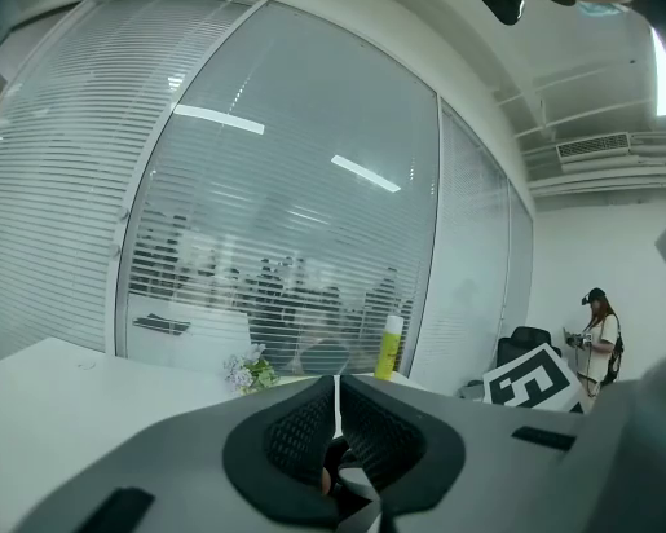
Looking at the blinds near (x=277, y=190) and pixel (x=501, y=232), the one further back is pixel (x=501, y=232).
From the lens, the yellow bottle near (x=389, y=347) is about 573 millimeters away.
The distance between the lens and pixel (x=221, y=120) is 471 millimeters.
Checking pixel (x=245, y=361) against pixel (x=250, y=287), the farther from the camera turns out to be pixel (x=250, y=287).
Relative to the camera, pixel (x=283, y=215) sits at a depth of 559 millimeters.
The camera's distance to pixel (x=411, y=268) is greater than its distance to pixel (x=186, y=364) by 367 millimeters.
